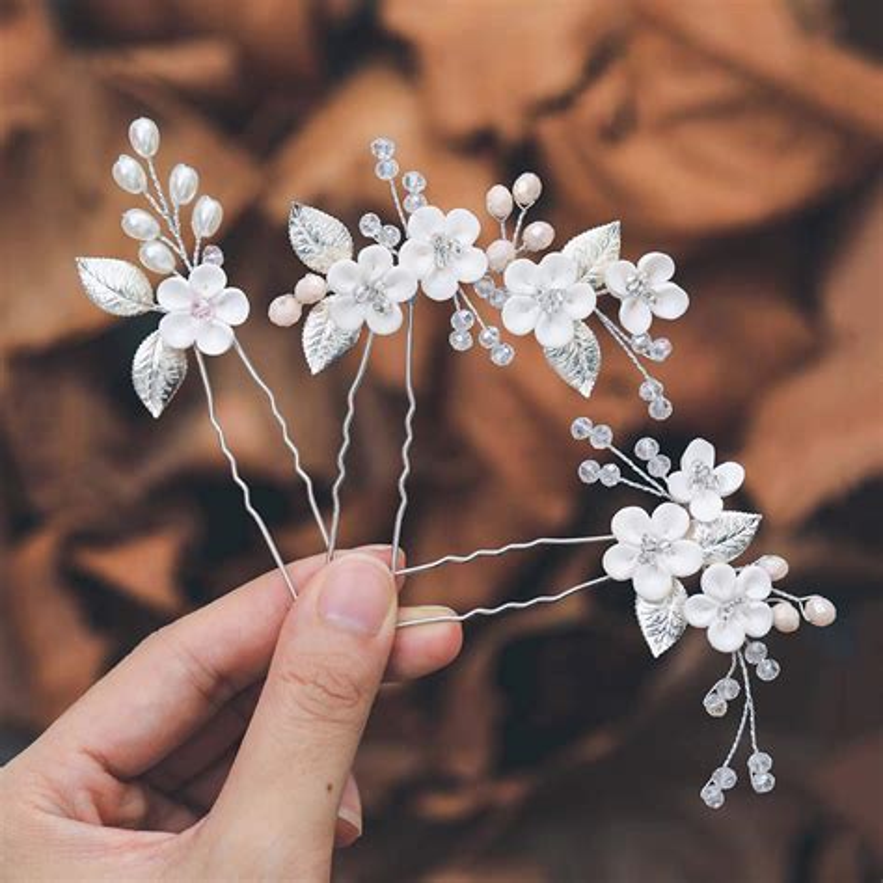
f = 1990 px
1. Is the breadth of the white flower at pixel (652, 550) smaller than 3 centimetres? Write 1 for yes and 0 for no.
1
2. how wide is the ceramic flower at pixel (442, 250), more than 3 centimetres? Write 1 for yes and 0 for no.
0
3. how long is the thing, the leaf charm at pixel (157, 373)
roughly 1.7 centimetres
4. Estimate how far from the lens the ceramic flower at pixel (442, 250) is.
roughly 40.1 centimetres
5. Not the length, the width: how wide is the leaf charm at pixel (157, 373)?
roughly 1.1 centimetres
